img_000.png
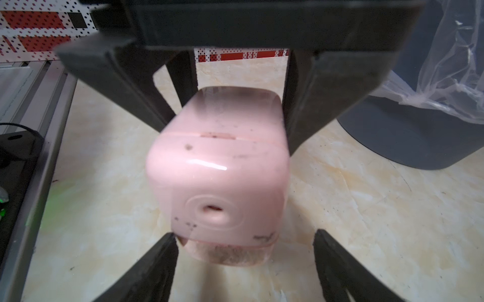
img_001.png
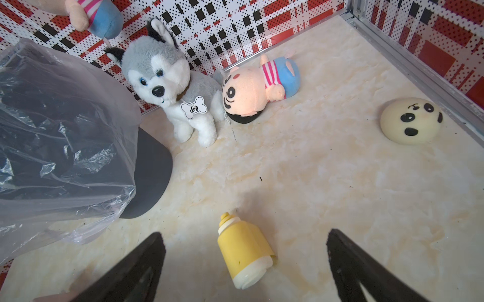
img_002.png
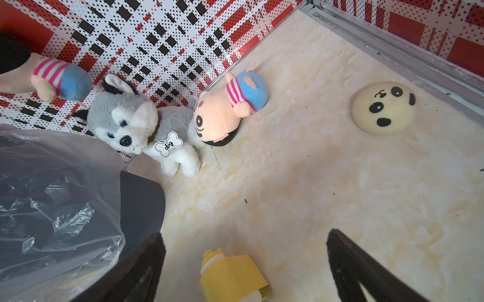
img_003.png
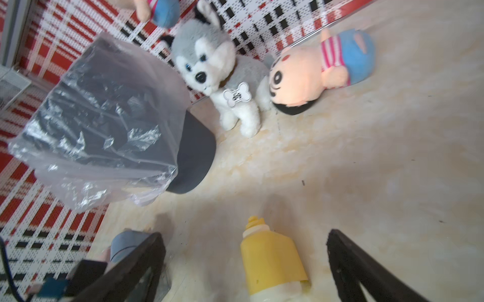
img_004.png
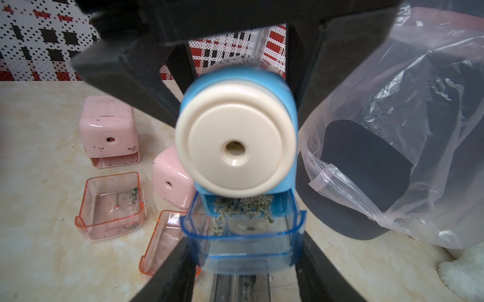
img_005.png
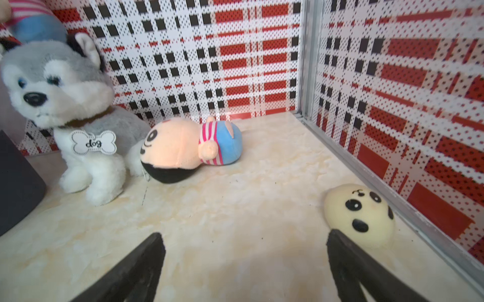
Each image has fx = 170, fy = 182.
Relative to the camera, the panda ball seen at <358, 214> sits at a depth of 0.185m.
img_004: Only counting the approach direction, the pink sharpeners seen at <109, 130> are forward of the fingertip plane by 0.124m.
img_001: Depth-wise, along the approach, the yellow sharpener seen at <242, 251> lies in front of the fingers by 0.072m.
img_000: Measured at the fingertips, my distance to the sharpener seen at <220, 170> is 0.061m.
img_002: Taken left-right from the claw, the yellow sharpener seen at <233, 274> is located 0.014m left.
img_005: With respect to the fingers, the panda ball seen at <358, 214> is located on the right.
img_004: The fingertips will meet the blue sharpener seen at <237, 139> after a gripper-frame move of 0.003m left, 0.063m up and 0.005m back.
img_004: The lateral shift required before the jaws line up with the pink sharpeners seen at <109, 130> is 0.161m left.
